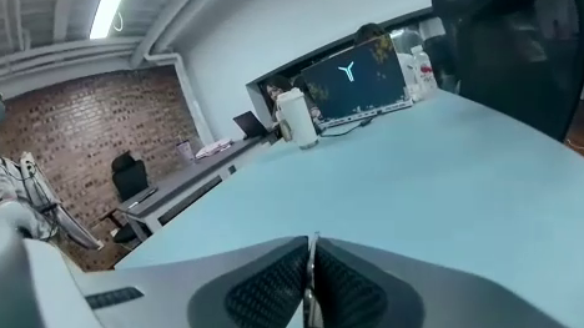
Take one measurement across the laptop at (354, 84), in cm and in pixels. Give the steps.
True span ~ 33.9 cm
Opposite edges: (312, 98), (400, 69)
Span in pixels = sqrt((400 - 312)**2 + (98 - 69)**2) = 93 px
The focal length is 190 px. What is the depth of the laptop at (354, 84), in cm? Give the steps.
Depth = focal length * true span / span in pixels = 190 * 33.9 / 93 = 69.3 cm
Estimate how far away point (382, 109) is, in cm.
64.6
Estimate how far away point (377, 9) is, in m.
1.576
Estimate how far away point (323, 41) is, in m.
1.849
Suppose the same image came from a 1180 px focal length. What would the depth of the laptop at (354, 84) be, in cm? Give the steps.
Depth = focal length * true span / span in pixels = 1180 * 33.9 / 93 = 430.1 cm
